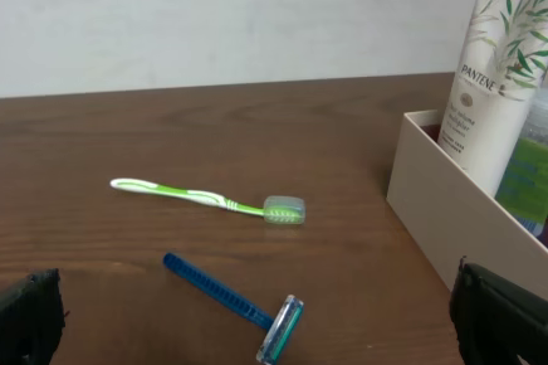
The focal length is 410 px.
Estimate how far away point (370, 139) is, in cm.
47.8
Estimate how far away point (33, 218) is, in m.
0.366
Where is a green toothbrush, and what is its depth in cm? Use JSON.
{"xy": [209, 199], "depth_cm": 37.4}
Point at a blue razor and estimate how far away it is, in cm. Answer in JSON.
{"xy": [226, 292], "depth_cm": 28.7}
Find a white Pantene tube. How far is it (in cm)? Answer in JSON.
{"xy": [498, 79], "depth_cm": 24.9}
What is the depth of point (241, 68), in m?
0.609
